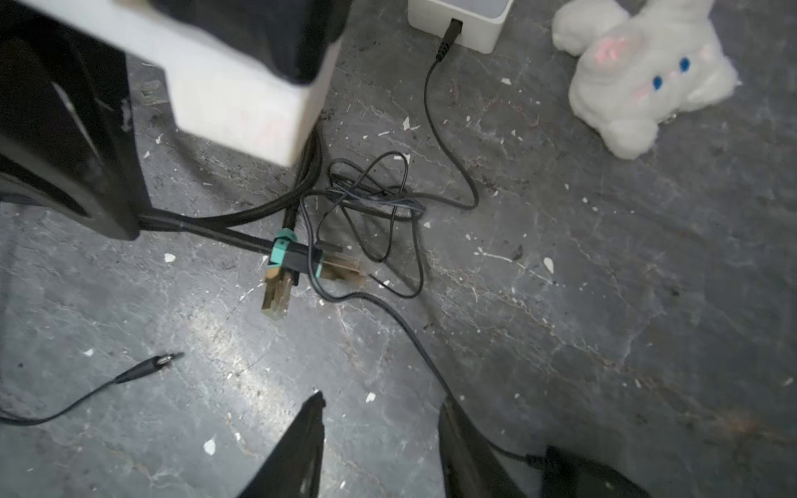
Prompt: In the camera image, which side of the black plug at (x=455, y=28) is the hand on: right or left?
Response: left

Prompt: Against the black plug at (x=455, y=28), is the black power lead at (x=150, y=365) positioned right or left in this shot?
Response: left

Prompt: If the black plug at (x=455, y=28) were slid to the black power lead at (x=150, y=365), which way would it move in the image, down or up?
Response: down

